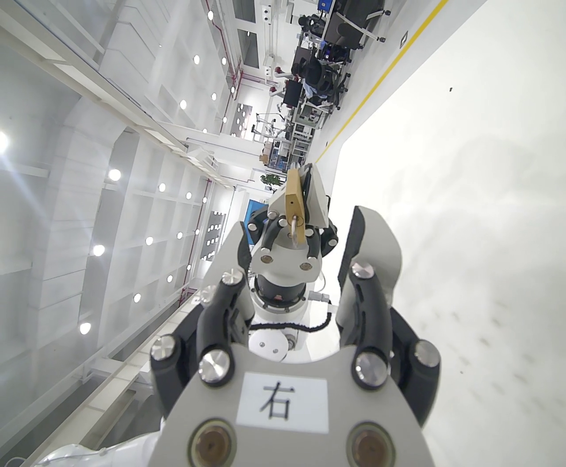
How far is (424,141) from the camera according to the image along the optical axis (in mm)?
303

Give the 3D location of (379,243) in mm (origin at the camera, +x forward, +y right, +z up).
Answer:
(104, 47, -11)

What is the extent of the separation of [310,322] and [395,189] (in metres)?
0.534

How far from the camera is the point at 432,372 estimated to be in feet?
0.236

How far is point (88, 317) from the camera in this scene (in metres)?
3.878

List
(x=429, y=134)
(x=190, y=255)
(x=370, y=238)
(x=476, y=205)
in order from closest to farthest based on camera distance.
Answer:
1. (x=370, y=238)
2. (x=476, y=205)
3. (x=429, y=134)
4. (x=190, y=255)

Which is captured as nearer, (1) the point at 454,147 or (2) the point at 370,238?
(2) the point at 370,238

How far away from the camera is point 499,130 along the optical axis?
19.4 cm

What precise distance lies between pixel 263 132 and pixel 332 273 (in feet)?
21.896

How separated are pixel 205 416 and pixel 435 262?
0.932 feet

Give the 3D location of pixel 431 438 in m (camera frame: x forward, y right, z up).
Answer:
(0.197, 0.156, -0.230)

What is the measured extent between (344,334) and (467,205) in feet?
0.728

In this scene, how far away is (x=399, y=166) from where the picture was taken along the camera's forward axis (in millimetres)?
357

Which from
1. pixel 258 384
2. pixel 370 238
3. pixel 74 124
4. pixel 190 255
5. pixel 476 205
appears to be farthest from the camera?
pixel 190 255

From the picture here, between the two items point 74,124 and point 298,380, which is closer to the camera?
point 298,380

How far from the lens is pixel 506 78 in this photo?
191 mm

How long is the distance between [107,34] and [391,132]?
17.133 ft

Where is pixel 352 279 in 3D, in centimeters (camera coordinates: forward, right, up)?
(9.2, 3.0, -2.5)

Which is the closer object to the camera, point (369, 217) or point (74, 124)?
point (369, 217)

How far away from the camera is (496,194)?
19.0 centimetres

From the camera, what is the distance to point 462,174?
0.230 metres

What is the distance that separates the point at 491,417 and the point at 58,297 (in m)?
5.236

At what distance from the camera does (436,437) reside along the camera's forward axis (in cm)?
19.3
